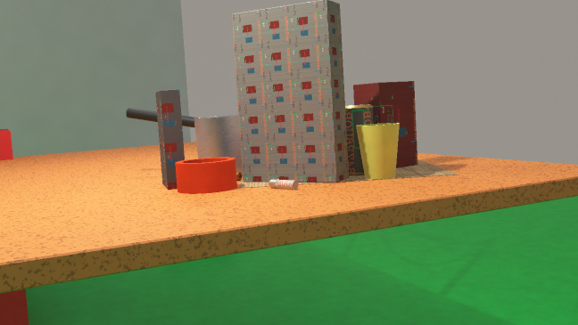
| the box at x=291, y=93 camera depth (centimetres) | 97.9 |
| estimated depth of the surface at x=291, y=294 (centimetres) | 248.9 |
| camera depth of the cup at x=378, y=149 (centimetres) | 96.4 |
